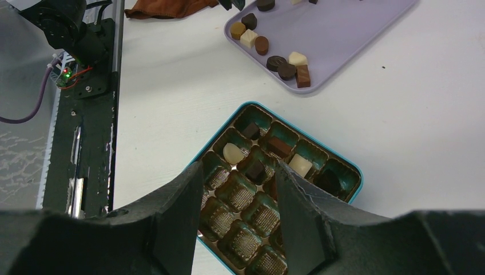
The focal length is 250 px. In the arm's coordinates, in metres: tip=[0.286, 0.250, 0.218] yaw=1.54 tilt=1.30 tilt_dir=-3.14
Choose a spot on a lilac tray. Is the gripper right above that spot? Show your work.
Lilac tray: at (327, 30)
Spot straight below the gripper: (260, 210)
Error right in the picture ≈ 0.130 m
Error up in the picture ≈ 0.306 m
Picture right, in the arm's axes = (cos(yaw), sin(yaw)) = (cos(1.54), sin(1.54)) = (0.031, 1.000)
Picture up, in the arm's axes = (-sin(yaw), cos(yaw)) = (-1.000, 0.031)
Move = error right * picture right + error up * picture up = 0.130 * (0.031, 1.000) + 0.306 * (-1.000, 0.031) = (-0.302, 0.139) m
New position = tip + move = (0.286, 0.250) + (-0.302, 0.139) = (-0.016, 0.389) m
Length of the move = sqrt((-0.302)^2 + 0.139^2) = 0.332 m
Lined up (within 0.02 m)? 0.332 >= 0.02, so no
